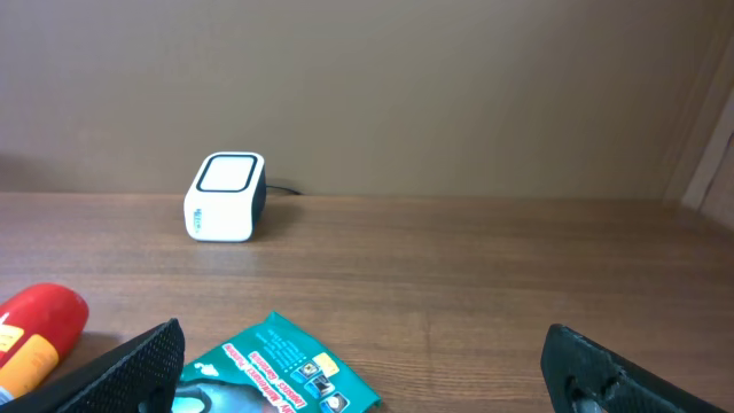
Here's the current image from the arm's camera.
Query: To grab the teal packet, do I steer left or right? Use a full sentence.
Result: To reach the teal packet, the hand has to go left.
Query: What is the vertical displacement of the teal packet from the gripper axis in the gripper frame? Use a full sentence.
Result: On the wrist cam picture, the teal packet is away from where the fingers aim, vertically, by 0.162 m down.
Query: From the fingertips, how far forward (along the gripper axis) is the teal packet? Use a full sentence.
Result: The axial distance from the jaws to the teal packet is 0.132 m.
